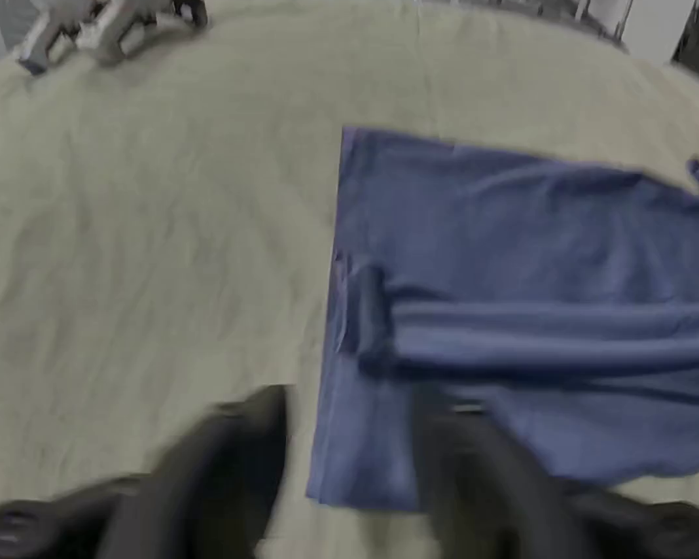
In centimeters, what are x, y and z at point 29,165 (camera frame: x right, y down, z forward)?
(-32.1, -10.0, 26.6)

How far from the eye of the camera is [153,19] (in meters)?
0.476

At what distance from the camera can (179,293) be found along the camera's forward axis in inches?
8.13

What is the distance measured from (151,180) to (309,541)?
267 mm

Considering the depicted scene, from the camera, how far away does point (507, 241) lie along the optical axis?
245 millimetres

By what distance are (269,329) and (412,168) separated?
0.556 feet

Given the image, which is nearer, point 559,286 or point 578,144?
point 559,286

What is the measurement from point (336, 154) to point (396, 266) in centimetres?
11.8

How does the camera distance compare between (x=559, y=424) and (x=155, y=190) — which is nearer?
(x=559, y=424)

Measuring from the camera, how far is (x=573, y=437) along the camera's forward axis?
15.6 centimetres

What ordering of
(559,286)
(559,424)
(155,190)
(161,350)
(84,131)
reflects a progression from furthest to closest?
(84,131), (155,190), (559,286), (161,350), (559,424)

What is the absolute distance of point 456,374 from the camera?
0.177m

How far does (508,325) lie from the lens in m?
0.197

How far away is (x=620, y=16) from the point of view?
2127 mm

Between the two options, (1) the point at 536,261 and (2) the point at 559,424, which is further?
(1) the point at 536,261

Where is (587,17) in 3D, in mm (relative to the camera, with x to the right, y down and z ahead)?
(2471, -2571, 2601)

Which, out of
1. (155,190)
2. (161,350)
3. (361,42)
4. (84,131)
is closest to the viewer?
(161,350)

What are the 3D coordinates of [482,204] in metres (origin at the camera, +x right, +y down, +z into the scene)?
(0.101, -0.054, 0.264)

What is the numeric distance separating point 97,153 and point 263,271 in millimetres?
218

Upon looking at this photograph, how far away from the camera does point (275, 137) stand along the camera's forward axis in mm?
297

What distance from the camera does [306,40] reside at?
0.438 metres

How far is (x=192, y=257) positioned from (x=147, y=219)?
5.5 centimetres

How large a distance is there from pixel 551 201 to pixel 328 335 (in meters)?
0.214
